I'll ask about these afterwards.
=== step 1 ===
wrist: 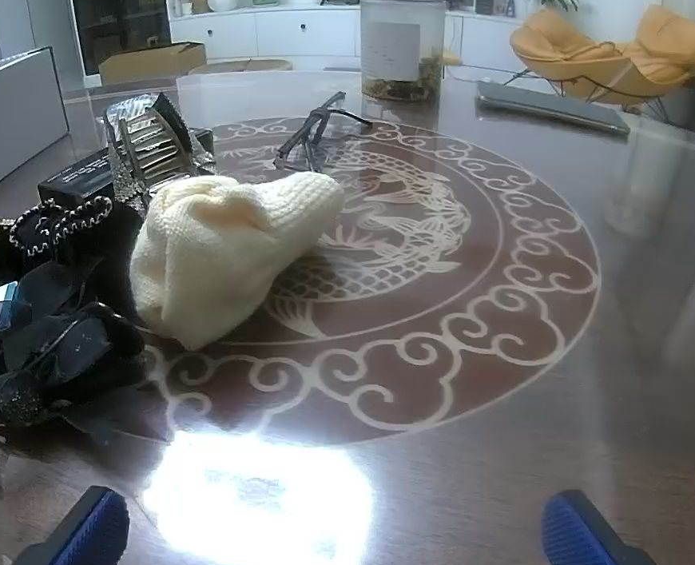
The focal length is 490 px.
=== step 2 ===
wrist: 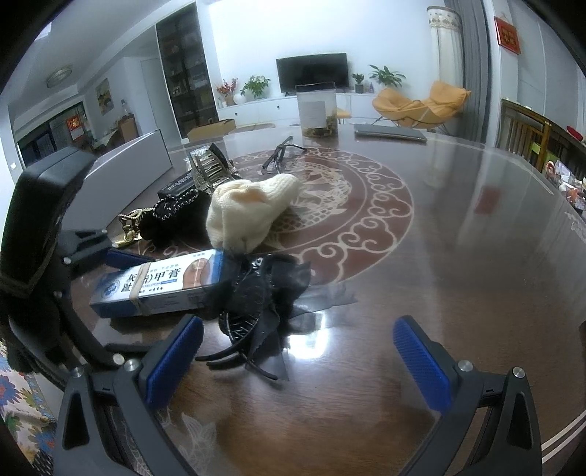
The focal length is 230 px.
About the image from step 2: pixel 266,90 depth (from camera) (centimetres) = 238.5
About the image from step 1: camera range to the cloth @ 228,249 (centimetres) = 18.5
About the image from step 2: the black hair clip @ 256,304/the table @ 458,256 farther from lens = table
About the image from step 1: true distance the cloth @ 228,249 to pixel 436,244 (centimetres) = 12.4
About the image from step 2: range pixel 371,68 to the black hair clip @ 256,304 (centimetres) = 317.9
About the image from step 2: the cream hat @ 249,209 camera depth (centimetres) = 19.4
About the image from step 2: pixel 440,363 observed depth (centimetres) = 6.5
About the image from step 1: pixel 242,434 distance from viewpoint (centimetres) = 16.3
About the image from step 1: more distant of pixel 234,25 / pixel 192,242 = pixel 234,25
